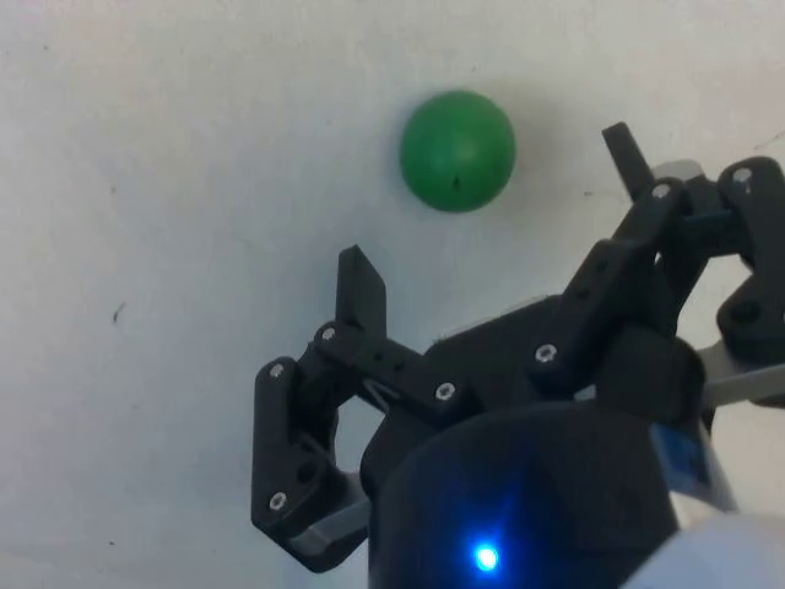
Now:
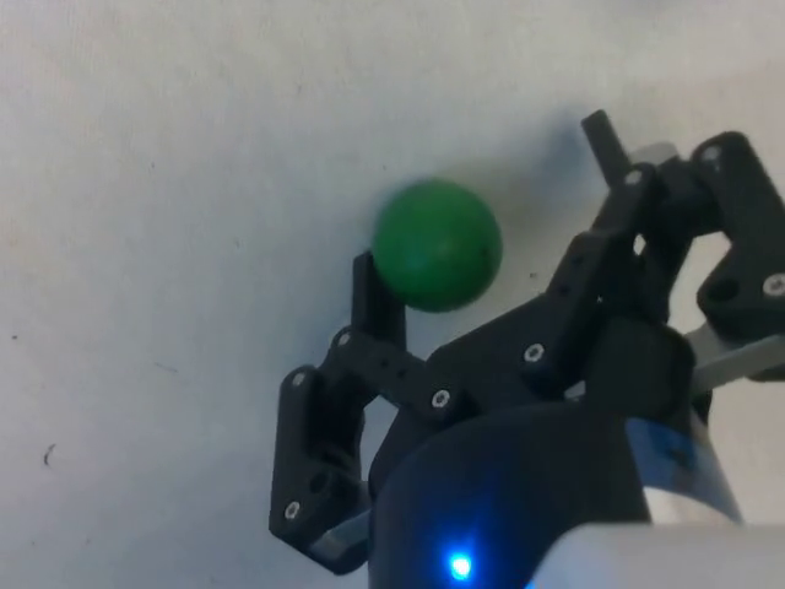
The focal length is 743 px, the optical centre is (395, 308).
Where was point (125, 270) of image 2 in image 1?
[224, 137]
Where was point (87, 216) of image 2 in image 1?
[202, 79]
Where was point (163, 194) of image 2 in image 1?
[273, 67]
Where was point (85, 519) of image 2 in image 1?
[138, 382]
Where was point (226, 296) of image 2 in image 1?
[308, 176]
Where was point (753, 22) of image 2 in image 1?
out of view
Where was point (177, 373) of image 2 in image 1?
[250, 247]
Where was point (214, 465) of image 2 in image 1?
[265, 344]
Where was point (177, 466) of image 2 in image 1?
[232, 341]
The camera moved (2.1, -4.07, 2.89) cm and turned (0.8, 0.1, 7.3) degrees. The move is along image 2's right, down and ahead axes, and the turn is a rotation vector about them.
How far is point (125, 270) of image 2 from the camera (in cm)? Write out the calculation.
In image 1: (224, 137)
Lens distortion: small
Corrected for the turn = (224, 137) rotated by (-0.8, -0.1, -7.3) degrees = (203, 171)
Parallax in y = 171 - 270 = -99 px
Pixels from centre = 171 - 308 = -137 px
Depth = (focal length * move down - pixels from centre * move ahead) / parallax = (743 * (-4.07) - (-137) * 2.89) / (-99) = (-3024.01 - (-395.93)) / (-99) = -2628.08 / (-99) = 26.5 cm
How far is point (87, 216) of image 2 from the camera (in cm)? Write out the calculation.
In image 1: (202, 79)
Lens distortion: small
Corrected for the turn = (202, 79) rotated by (-0.8, -0.1, -7.3) degrees = (175, 116)
Parallax in y = 116 - 216 = -100 px
Pixels from centre = 116 - 308 = -192 px
Depth = (focal length * move down - pixels from centre * move ahead) / parallax = (743 * (-4.07) - (-192) * 2.89) / (-100) = (-3024.01 - (-554.88)) / (-100) = -2469.13 / (-100) = 24.7 cm
